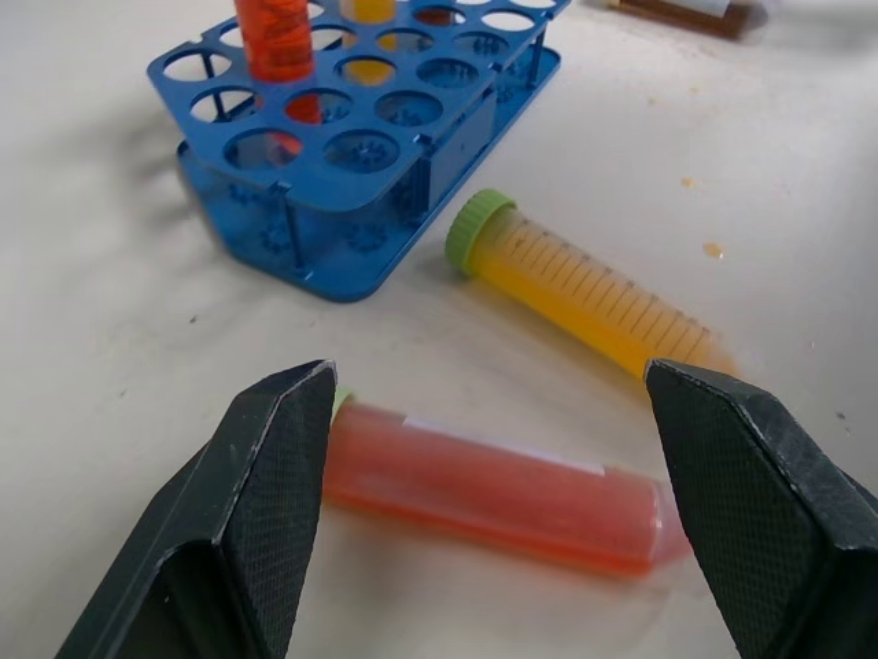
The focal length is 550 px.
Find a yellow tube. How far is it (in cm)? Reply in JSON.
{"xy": [501, 247], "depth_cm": 21.0}
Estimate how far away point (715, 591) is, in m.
0.078
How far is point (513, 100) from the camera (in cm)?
29.7
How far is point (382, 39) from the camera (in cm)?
25.7
